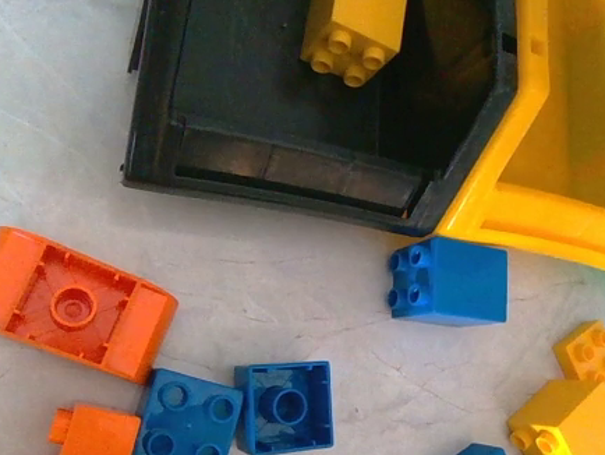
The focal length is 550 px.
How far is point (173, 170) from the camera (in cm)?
17.6
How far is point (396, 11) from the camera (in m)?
0.224
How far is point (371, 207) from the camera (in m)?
0.209
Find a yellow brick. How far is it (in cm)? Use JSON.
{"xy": [353, 14], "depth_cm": 21.4}
